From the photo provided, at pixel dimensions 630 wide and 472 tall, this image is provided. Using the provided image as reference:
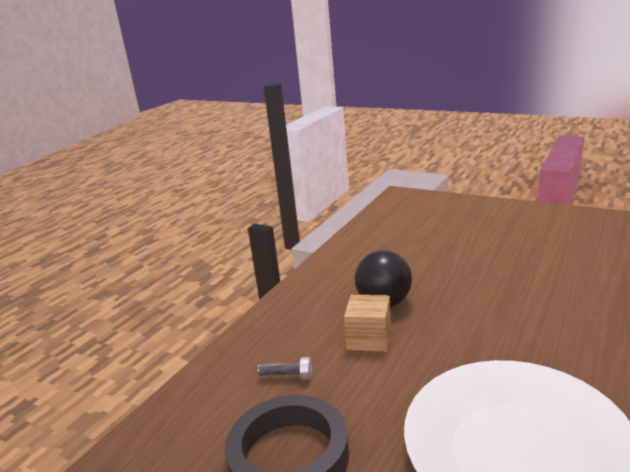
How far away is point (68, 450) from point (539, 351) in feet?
5.154

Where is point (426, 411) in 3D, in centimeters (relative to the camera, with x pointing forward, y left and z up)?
(49.5, -9.9, -15.7)

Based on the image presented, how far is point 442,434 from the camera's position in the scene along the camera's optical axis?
48.2cm

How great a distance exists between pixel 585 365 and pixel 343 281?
0.318 m

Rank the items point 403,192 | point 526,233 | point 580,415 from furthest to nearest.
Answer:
point 403,192, point 526,233, point 580,415

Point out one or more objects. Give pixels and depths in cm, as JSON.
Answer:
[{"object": "ball", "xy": [383, 275], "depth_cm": 64.5}, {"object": "block", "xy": [367, 322], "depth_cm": 59.5}, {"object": "bolt", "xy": [289, 369], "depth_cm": 57.6}]

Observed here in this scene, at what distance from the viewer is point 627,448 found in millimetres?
432

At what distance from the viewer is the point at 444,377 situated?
526 millimetres

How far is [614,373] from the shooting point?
53.7 cm

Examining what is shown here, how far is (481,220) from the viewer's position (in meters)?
0.885

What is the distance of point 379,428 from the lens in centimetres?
50.7

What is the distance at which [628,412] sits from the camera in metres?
0.489

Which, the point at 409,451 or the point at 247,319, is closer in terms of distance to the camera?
the point at 409,451

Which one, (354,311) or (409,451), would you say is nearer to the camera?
(409,451)

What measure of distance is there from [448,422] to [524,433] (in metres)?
0.065

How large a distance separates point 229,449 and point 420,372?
20.7 cm

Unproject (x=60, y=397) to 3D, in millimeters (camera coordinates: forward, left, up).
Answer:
(1938, 849, -541)

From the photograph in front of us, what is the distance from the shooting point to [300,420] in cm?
51.8
